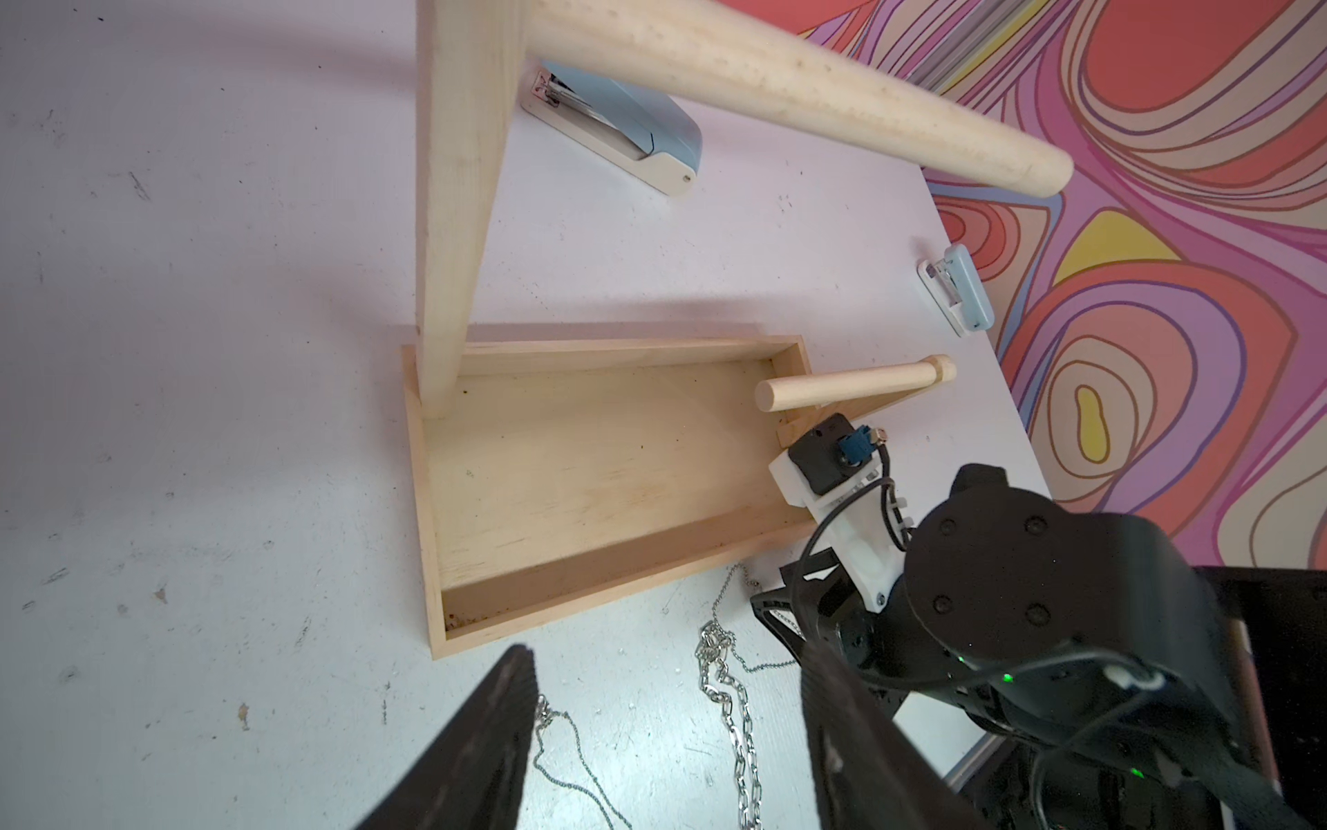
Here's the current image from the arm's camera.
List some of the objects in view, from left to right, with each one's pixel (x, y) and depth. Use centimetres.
- wooden box with pegs: [552, 480]; 30.2 cm
- blue stapler: [641, 131]; 37.5 cm
- silver metal chain: [717, 642]; 32.7 cm
- blue stapler: [953, 281]; 57.2 cm

